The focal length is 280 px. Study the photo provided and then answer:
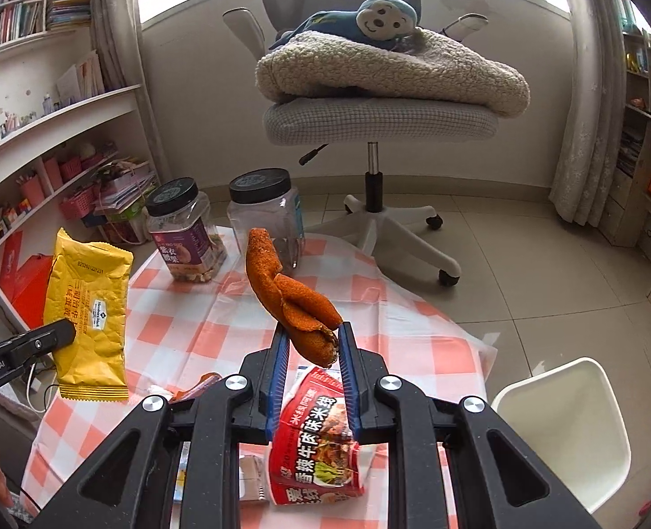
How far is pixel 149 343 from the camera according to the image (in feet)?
1.152

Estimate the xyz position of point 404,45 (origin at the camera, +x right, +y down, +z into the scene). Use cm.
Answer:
(17.1, -46.1, 42.6)

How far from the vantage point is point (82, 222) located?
102.9 centimetres

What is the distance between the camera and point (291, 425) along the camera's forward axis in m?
0.207

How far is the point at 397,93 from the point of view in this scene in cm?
39.6

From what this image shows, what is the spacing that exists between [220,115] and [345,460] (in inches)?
51.35

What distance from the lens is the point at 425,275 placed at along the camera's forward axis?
0.794 metres

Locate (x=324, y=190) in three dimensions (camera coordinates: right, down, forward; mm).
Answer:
(-4, -353, 1279)

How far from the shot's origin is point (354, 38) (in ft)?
1.296

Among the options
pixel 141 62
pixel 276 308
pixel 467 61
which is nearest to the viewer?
pixel 276 308

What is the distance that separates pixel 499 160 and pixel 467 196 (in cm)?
25.2

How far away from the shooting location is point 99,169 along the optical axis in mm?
868

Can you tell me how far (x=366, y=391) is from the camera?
0.245 ft

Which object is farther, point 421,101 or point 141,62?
point 141,62

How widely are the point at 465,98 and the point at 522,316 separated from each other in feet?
1.944

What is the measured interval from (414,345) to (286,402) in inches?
7.00

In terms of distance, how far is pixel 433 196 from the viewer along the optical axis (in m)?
1.197

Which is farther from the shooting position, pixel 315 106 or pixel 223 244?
pixel 223 244

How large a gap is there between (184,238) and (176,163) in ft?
3.579

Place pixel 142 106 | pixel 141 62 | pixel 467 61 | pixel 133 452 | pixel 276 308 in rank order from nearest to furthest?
1. pixel 133 452
2. pixel 276 308
3. pixel 467 61
4. pixel 141 62
5. pixel 142 106

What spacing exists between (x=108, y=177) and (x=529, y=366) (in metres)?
1.658

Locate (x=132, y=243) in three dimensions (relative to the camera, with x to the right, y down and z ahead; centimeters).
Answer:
(-95.4, -10.3, 111.7)

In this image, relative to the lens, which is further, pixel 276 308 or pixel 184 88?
pixel 184 88
